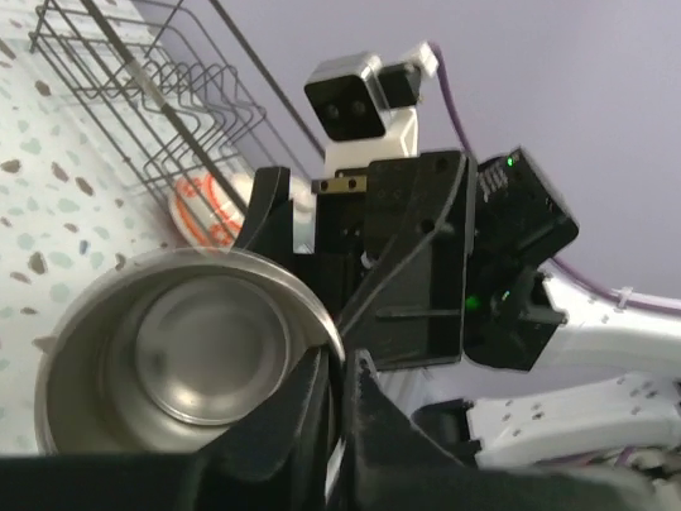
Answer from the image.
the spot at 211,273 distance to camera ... 15 cm
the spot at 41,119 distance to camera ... 48 cm
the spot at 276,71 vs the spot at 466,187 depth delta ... 52 cm
